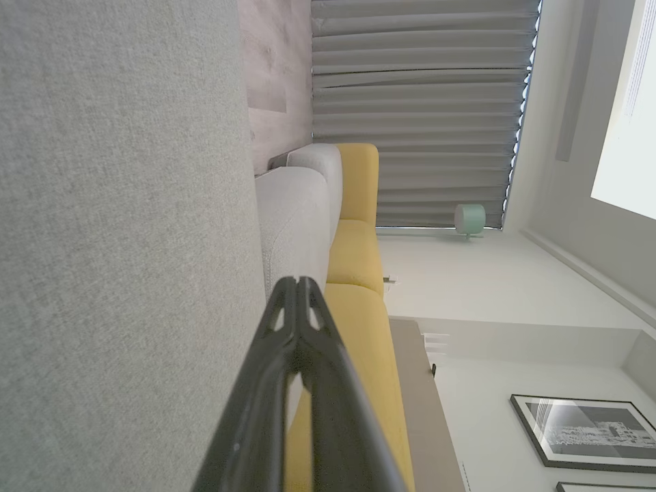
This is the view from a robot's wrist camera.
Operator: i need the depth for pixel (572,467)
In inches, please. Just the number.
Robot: 55
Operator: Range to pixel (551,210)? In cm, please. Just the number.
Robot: 329
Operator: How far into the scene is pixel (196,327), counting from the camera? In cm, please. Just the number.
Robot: 22
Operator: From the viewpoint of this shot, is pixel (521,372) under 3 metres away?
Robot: Yes.
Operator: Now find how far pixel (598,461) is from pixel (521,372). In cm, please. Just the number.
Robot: 59
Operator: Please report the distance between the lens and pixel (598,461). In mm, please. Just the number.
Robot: 1433
